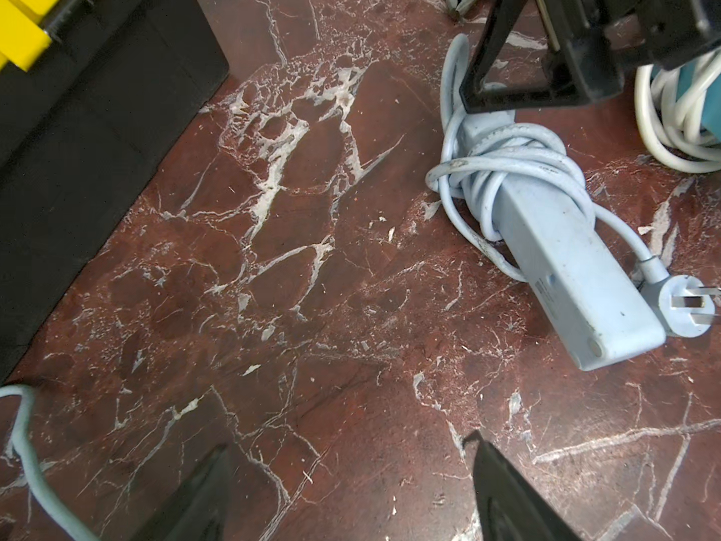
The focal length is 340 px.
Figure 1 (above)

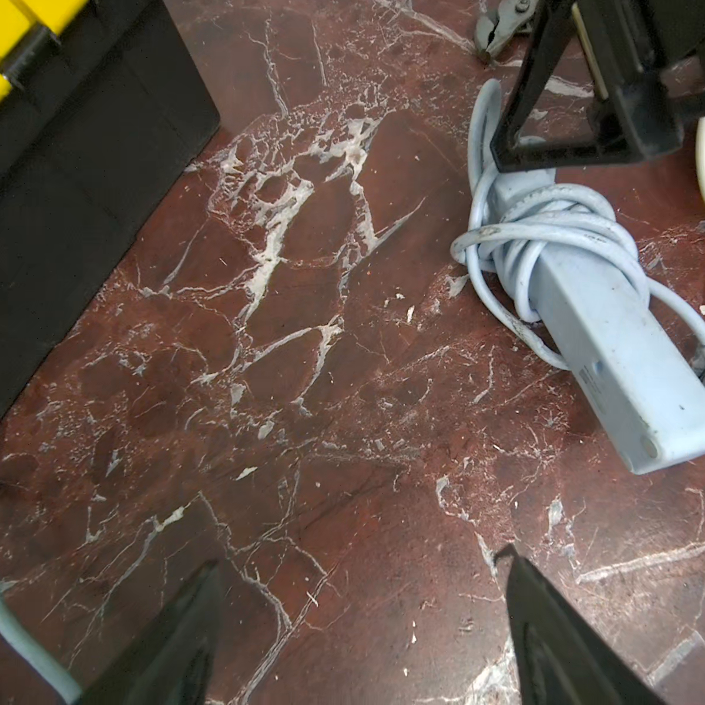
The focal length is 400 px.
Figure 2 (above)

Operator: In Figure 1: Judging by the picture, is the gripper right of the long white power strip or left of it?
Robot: left
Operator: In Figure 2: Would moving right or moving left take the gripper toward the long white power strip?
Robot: right
